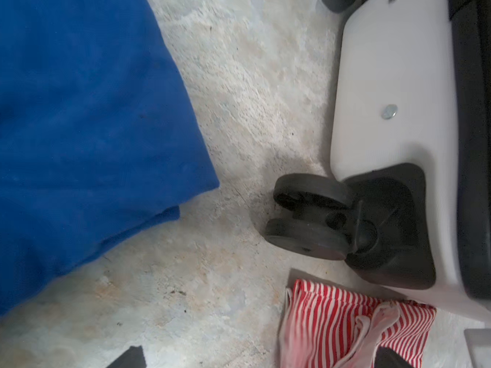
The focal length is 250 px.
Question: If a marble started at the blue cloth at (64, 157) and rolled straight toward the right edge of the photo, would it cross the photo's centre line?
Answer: Yes

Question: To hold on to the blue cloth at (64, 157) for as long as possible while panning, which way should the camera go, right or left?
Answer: Left

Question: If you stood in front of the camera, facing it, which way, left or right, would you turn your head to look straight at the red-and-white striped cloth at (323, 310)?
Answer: Left

